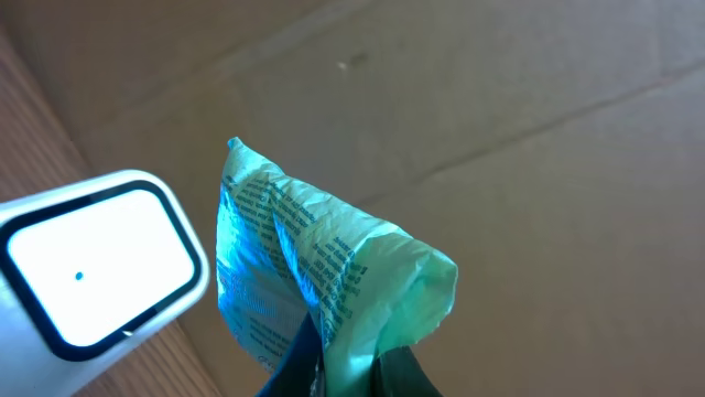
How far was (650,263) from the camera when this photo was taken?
0.868 feet

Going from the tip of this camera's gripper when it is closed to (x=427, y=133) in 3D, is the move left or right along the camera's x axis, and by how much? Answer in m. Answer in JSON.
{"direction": "right", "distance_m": 0.057}

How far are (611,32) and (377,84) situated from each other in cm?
16.1

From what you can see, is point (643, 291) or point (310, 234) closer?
point (310, 234)

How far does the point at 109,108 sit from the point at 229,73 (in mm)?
103

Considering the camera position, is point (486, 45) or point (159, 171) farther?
point (159, 171)

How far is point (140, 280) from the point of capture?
0.19m

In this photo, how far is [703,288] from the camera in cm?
26.6

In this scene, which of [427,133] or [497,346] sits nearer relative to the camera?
[427,133]

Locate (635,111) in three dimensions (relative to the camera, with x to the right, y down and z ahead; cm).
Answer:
(19.9, -5.9, 24.7)

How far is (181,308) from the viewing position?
0.671 ft

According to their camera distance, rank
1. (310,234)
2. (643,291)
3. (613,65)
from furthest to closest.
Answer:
(643,291) > (613,65) > (310,234)

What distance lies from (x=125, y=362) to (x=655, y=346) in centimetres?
39.7

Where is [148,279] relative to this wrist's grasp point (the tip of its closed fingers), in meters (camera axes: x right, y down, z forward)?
(-0.110, 0.010, 0.099)

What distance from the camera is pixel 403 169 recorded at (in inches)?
10.48

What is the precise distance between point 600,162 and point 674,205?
63 mm

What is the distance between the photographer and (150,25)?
265mm

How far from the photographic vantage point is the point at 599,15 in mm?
238

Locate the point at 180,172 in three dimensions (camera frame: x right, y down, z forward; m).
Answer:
(-0.135, -0.019, 0.284)

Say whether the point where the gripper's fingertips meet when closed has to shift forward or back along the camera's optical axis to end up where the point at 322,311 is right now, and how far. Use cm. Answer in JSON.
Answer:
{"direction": "back", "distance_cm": 1.7}

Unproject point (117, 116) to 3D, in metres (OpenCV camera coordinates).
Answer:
(-0.183, -0.063, 0.280)

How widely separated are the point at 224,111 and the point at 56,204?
0.430 feet

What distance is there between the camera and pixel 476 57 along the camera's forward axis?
247mm

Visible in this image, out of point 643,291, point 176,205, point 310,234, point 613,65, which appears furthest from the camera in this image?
point 643,291

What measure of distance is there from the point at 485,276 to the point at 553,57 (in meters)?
0.16

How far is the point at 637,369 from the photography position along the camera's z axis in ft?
0.92

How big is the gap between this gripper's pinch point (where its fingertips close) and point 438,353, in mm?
230
